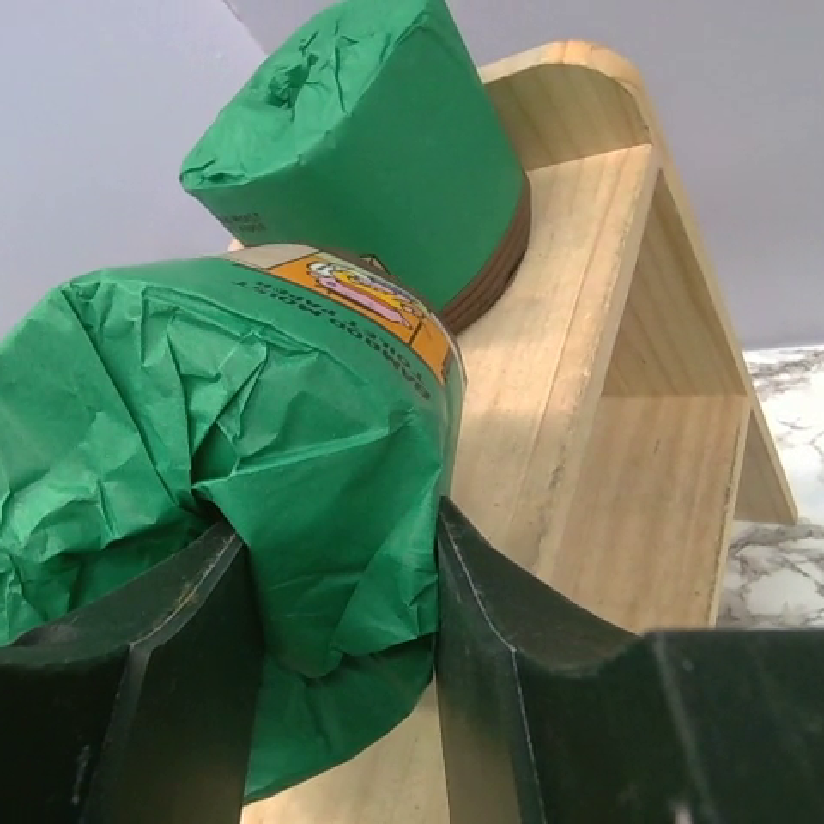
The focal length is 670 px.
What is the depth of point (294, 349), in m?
0.115
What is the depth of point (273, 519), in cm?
11.3
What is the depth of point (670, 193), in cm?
31.9
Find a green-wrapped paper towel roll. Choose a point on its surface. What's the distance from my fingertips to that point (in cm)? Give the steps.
Where the fingertips would meet: pixel (349, 505), depth ≈ 14.9 cm
Green-wrapped paper towel roll: pixel (361, 145), depth ≈ 23.2 cm
Ahead = object depth − fingertip depth = 23.2 − 14.9 = 8.3 cm
Right of the fingertips ≈ 0.0 cm
Down from the fingertips ≈ -11.4 cm
Distance = √(ahead² + right² + down²) = √(8.3² + 0.0² + (-11.4)²) = 14.1 cm
